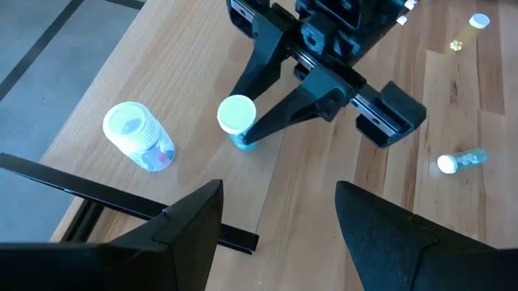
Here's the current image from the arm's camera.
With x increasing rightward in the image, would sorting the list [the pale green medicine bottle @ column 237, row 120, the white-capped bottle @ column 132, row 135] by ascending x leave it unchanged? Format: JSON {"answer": "no"}
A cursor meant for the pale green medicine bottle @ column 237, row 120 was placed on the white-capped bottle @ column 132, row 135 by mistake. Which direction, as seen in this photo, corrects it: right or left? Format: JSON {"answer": "right"}
